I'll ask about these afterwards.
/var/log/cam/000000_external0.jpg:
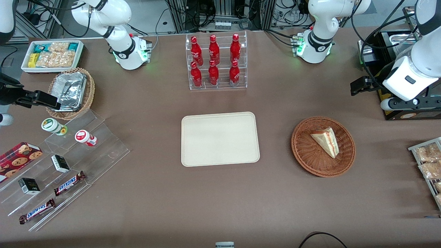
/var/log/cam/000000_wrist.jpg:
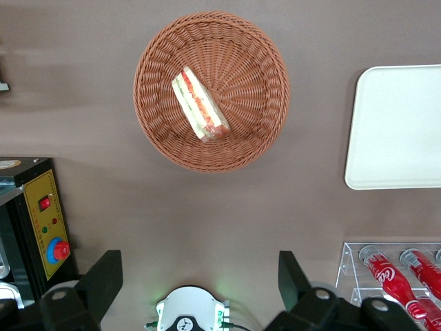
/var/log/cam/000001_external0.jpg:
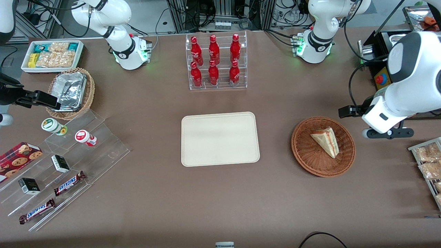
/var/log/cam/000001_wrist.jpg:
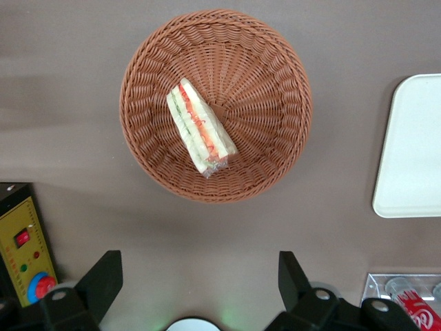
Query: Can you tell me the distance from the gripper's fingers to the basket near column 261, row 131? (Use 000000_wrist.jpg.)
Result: The Euclidean distance from the gripper fingertips to the basket near column 261, row 131 is 16.2 inches.
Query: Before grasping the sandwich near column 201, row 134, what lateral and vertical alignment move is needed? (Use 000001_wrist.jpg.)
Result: The end effector points straight at the sandwich near column 201, row 134 after shifting 0.6 inches to the left and 2.5 inches up.
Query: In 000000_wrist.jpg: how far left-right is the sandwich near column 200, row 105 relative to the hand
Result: I need to move sideways to line up with the sandwich near column 200, row 105, and the move is 1.0 inches to the left.
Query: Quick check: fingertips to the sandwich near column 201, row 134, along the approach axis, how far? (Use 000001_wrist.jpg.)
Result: Depth-wise, along the approach, the sandwich near column 201, row 134 lies in front of the fingers by 8.6 inches.
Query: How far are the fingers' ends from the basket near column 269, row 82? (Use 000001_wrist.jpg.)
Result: From the fingertips, the distance to the basket near column 269, row 82 comes to 13.1 inches.
